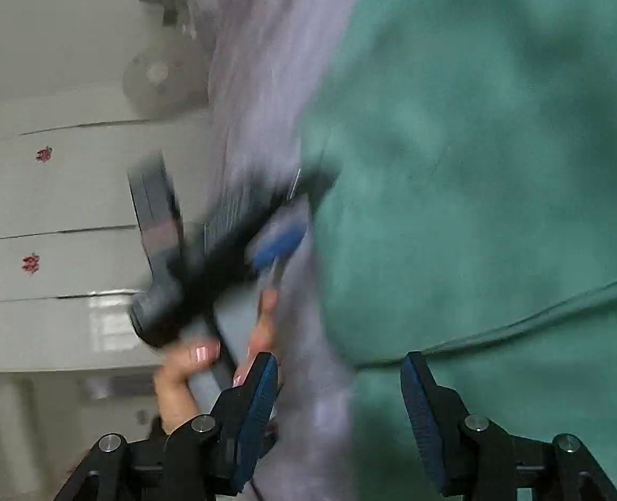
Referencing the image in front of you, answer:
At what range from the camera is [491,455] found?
0.055 m

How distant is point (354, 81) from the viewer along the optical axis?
0.214 metres

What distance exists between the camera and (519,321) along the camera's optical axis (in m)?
0.107

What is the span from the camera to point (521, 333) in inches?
4.19

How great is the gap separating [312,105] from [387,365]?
223 millimetres

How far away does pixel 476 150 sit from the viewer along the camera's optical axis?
12.9 cm

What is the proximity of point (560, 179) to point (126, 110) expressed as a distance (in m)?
1.893

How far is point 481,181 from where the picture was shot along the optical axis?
0.422ft

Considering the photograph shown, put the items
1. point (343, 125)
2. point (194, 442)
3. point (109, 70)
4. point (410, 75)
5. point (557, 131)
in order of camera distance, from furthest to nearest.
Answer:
point (109, 70)
point (343, 125)
point (410, 75)
point (557, 131)
point (194, 442)

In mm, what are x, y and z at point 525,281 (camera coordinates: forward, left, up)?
(106, -83, -11)

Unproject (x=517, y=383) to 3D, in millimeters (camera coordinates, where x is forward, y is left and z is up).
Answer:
(106, -86, -54)

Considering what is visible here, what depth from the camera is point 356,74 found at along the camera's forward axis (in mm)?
212

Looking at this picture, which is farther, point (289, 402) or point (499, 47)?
point (289, 402)

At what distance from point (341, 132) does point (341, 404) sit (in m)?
0.207

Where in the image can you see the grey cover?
[265,75]

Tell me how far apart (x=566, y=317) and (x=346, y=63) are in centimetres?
22.5

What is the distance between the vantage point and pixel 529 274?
0.344 ft

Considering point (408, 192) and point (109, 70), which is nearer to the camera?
point (408, 192)

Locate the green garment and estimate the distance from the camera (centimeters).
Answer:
(530, 155), 10.4 centimeters

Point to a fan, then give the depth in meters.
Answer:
(153, 75), 1.451 meters
